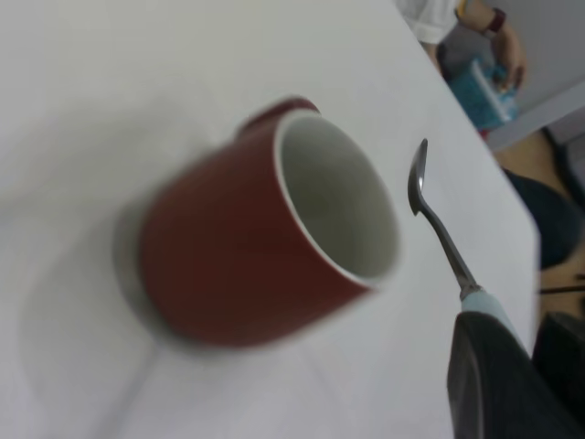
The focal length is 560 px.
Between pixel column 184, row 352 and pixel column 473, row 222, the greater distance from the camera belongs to pixel column 473, row 222.
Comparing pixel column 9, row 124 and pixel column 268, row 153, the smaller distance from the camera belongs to pixel column 268, row 153.
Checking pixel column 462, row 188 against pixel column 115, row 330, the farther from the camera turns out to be pixel column 462, row 188.
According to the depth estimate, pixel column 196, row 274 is 212 millimeters from the camera.
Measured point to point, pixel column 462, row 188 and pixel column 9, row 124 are 486 millimeters apart.
